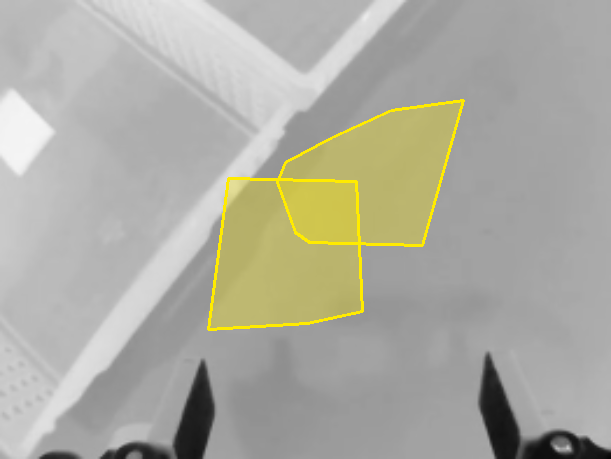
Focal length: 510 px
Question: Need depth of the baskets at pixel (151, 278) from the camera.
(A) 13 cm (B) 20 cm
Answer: B

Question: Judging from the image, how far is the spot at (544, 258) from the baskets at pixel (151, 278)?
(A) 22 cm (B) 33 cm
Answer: A

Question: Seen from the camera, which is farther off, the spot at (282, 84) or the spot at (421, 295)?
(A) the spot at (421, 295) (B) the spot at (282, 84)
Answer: A

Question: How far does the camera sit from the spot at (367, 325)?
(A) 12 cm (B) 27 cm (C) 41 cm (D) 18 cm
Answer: B

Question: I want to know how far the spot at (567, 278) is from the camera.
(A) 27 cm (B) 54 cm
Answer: A

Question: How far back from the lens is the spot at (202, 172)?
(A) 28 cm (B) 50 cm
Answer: A

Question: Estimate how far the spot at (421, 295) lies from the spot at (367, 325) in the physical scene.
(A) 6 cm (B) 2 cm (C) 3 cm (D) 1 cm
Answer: C

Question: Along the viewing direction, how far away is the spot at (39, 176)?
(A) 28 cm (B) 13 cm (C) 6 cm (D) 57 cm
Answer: A

